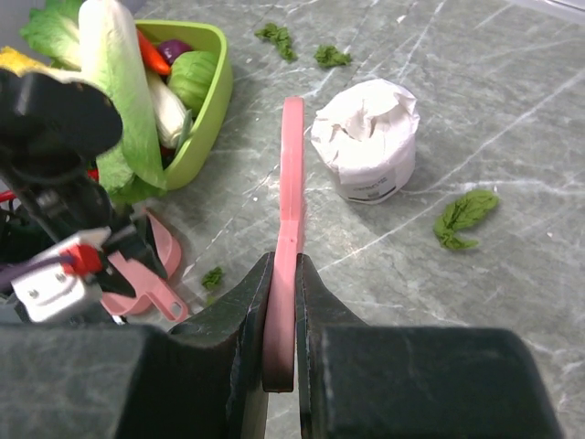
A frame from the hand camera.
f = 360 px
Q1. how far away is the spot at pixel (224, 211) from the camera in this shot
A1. 530 millimetres

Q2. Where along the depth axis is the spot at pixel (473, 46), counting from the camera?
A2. 503 millimetres

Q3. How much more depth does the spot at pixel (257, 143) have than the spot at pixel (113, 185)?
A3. 126 millimetres

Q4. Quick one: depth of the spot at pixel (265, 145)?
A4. 547 millimetres

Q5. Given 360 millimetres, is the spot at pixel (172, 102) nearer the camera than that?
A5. no

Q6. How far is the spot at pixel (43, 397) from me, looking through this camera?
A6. 31 millimetres

